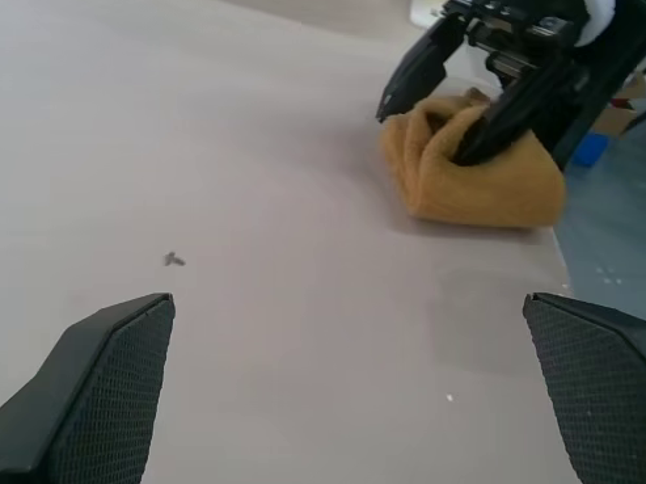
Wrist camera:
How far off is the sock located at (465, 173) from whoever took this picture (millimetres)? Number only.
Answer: 253
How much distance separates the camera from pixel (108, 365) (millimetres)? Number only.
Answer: 69
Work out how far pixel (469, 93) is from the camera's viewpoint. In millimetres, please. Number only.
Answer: 292
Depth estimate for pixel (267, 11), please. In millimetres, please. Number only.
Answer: 401
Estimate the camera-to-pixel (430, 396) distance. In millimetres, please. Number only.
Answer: 177
